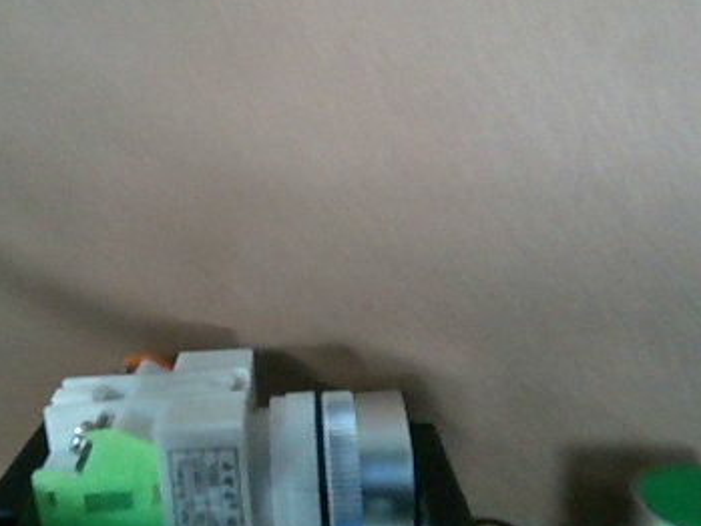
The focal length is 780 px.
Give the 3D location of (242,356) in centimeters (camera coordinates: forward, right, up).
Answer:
(14.8, -2.1, -1.7)

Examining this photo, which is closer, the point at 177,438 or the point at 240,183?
the point at 177,438

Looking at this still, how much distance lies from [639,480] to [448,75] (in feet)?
0.29

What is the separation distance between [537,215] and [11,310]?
0.11 m

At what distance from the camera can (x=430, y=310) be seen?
157 mm

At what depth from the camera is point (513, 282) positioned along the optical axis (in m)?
0.16

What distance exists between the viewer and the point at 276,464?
0.415ft

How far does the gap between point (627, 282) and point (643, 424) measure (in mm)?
31

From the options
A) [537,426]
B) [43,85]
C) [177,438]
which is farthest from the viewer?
[537,426]

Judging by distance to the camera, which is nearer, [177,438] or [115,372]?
[177,438]

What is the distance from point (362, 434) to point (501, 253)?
0.05 m

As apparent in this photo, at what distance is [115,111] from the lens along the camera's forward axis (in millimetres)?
144

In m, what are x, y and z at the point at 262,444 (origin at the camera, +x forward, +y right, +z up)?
(0.128, -0.015, -0.029)

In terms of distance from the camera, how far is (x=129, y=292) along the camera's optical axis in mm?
153

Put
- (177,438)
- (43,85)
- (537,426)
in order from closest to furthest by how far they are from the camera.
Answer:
(177,438) → (43,85) → (537,426)

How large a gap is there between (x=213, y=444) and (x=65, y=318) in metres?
0.05

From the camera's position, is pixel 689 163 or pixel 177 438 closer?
pixel 177 438

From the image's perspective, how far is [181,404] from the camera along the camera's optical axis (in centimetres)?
12.7

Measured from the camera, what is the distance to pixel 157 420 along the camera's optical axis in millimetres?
122

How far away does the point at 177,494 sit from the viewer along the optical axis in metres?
0.12

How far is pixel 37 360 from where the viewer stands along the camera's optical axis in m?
0.16

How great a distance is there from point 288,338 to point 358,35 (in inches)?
2.40

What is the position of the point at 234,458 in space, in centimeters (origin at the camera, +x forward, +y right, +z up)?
(12.1, -1.8, -3.0)
